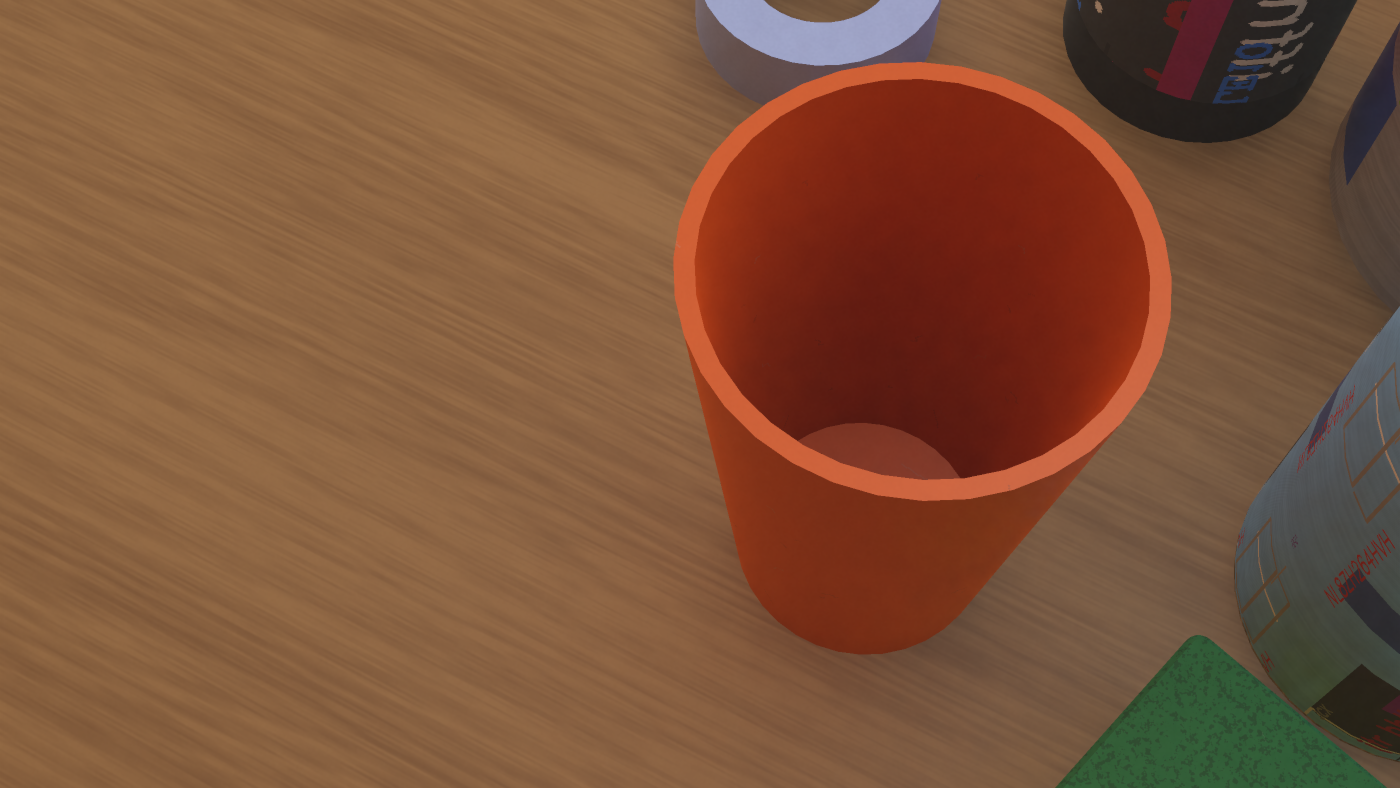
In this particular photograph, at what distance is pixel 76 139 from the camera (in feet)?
1.278

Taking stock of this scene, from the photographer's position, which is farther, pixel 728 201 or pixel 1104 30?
pixel 1104 30

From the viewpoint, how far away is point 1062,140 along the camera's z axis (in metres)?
0.266

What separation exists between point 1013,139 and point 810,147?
0.031 m

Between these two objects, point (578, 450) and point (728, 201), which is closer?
point (728, 201)

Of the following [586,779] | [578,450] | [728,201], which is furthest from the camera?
[578,450]

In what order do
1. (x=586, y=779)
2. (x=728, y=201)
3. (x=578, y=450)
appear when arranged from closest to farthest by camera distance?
(x=728, y=201)
(x=586, y=779)
(x=578, y=450)

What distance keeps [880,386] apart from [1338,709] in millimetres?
100

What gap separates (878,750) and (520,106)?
0.519ft

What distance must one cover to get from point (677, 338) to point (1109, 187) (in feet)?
0.412

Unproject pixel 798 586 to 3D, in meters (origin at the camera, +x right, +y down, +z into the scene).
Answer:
(0.017, 0.032, 0.306)

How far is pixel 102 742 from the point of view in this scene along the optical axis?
335mm

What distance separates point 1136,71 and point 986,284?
0.096 m

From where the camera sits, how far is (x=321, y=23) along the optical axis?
1.319 feet

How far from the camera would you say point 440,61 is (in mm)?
398

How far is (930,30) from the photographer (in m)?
0.387

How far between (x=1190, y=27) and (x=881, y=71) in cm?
11.4

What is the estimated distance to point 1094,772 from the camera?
294 millimetres

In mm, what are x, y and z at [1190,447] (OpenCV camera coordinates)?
(97, 11, 359)

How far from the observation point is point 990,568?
29.8cm

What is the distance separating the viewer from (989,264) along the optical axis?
0.300 metres

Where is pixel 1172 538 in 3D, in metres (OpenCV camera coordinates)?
(0.092, 0.028, 0.351)

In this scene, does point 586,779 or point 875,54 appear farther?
point 875,54
